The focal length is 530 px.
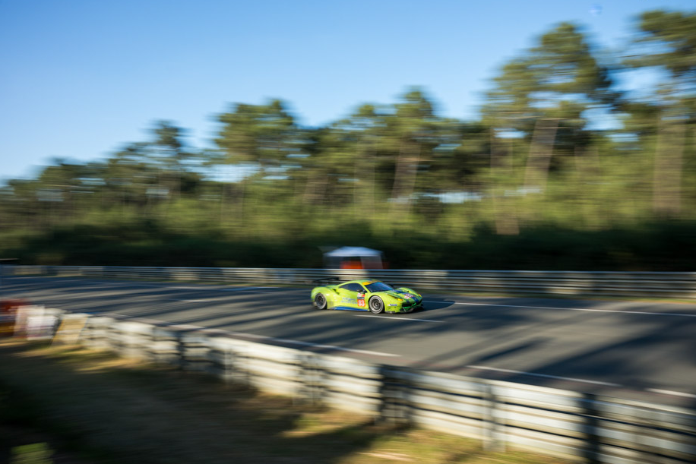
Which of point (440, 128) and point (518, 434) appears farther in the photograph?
point (440, 128)

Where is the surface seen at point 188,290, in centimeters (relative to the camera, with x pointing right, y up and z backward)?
(-762, -280, -2521)

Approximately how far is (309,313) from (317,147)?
124ft

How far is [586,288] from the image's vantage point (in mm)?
18300

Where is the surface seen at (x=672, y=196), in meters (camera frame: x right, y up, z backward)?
(15.95, 1.75, -26.34)

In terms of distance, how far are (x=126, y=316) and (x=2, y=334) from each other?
11.0ft

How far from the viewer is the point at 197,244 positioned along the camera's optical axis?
44.1m

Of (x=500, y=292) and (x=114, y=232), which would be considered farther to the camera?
(x=114, y=232)

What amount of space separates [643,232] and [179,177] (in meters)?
56.9

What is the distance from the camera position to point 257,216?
4504 cm

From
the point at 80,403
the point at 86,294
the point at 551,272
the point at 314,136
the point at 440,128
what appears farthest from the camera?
the point at 314,136

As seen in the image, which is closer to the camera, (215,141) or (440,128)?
(440,128)

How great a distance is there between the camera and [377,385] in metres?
6.73

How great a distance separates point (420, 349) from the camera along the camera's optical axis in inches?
410

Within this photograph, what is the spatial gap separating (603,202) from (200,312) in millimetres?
21679

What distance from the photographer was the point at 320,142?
52100mm

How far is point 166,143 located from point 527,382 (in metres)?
65.9

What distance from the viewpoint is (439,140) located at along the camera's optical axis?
43546mm

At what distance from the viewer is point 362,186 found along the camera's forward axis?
48.2m

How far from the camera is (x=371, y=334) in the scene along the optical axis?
40.1 ft

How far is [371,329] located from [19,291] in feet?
81.8

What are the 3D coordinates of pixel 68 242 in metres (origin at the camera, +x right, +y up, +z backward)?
(-31.22, -1.18, -58.55)

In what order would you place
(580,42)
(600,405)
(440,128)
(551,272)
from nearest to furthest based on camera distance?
(600,405)
(551,272)
(580,42)
(440,128)
